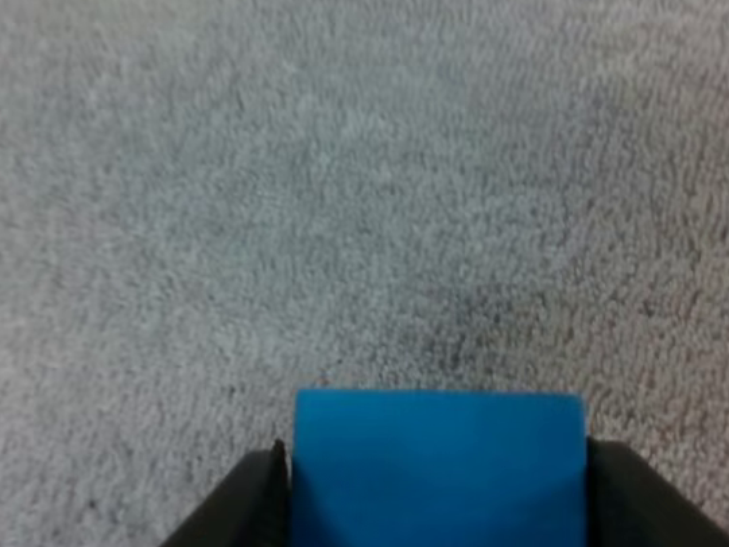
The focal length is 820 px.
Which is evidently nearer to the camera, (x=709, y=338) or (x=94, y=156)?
(x=709, y=338)

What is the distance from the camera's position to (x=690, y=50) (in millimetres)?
196

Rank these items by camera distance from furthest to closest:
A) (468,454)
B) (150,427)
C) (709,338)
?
(150,427) > (709,338) > (468,454)

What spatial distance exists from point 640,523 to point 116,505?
0.150 meters

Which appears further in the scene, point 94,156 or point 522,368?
point 94,156

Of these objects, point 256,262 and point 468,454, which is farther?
point 256,262

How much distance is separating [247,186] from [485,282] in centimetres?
6.7

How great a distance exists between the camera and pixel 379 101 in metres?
0.210

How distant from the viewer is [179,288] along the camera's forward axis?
0.690 feet

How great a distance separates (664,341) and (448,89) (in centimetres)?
8.1

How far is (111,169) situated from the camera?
222mm

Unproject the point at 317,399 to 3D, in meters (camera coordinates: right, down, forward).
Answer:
(-0.006, 0.016, 0.107)

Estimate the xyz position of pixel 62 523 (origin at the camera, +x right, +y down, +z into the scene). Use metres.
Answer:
(-0.073, 0.061, 0.203)

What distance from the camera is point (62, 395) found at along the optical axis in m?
0.211

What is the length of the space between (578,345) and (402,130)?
69 millimetres

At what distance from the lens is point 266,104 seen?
0.216 metres

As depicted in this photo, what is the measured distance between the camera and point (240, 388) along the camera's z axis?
20.1cm

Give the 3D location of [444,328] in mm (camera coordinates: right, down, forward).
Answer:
(19, 13, 194)

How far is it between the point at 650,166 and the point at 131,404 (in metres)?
0.138

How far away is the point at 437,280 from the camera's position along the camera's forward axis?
197mm

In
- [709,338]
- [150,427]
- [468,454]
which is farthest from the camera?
[150,427]

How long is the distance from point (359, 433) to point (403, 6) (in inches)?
5.61

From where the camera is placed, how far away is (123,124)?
0.735 ft
